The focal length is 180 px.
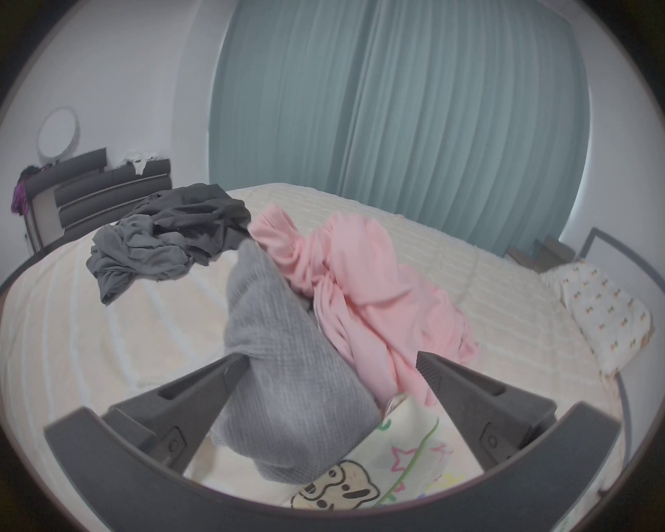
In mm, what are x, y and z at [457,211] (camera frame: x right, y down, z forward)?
(846, -364, 1017)

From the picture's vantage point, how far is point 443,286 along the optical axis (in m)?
0.374

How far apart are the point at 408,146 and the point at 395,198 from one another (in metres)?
0.358

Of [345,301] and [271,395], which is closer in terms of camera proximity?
[271,395]

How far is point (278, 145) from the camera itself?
1.307m

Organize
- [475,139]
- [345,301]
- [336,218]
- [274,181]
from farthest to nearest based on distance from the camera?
[274,181], [475,139], [336,218], [345,301]

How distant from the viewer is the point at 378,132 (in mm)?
993

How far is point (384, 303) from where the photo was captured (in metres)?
0.144

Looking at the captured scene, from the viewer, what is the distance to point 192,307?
0.209 meters

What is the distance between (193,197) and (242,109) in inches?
66.19

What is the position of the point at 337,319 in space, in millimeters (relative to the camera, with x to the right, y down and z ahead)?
(5, 40, 131)

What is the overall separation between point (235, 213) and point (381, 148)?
110.4 centimetres

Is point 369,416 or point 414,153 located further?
point 414,153

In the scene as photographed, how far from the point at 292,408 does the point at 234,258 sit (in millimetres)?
309

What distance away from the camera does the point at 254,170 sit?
1.522 m

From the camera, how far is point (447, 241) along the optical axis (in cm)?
70.6

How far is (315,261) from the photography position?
0.153 metres

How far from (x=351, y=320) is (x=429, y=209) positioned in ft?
4.051

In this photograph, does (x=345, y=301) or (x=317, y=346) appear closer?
(x=317, y=346)

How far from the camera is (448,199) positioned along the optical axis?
1011 millimetres

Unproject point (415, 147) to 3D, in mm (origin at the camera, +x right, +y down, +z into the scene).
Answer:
(539, -758, 957)

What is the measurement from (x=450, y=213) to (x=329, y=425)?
132.9 cm

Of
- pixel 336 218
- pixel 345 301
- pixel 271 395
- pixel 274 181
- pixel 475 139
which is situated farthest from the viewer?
pixel 274 181
